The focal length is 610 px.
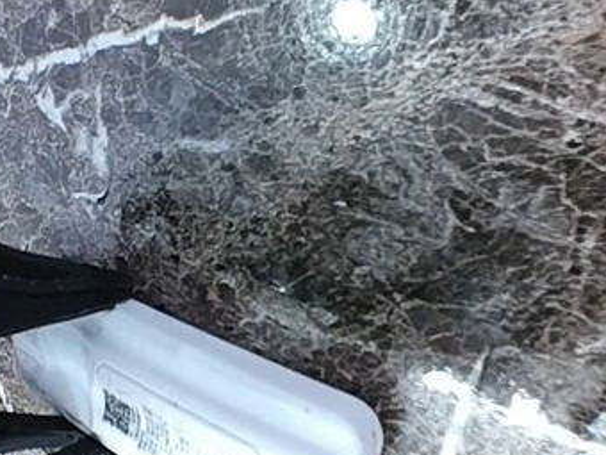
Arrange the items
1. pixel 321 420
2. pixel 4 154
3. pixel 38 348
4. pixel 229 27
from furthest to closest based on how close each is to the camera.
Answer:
pixel 4 154 → pixel 38 348 → pixel 229 27 → pixel 321 420

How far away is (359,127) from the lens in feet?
0.44

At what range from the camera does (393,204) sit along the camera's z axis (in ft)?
0.44

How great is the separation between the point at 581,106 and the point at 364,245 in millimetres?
57

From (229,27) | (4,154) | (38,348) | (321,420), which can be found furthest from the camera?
(4,154)

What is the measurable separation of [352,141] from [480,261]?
0.04 metres

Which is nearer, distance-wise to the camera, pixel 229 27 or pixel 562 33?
pixel 562 33

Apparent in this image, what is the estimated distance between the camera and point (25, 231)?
0.672ft

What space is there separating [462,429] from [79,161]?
5.41 inches

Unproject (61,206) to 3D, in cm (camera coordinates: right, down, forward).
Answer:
(-8.0, -0.8, 19.2)

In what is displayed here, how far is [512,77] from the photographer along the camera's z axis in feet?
0.38

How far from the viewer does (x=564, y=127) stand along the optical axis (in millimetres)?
113

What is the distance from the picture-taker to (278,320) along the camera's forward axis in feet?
0.50

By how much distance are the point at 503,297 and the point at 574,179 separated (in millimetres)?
29

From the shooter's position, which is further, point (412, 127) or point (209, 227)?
point (209, 227)

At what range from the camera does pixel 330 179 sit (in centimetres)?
14.1

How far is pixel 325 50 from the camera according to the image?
137 millimetres

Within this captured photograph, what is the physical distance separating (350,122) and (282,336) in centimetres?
5.7

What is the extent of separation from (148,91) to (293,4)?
0.167 ft

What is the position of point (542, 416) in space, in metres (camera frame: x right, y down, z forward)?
(0.052, 0.041, 0.122)

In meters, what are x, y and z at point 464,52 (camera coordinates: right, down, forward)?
(0.033, -0.036, 0.121)

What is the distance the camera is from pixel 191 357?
0.485 feet

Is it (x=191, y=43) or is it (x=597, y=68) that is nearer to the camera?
(x=597, y=68)
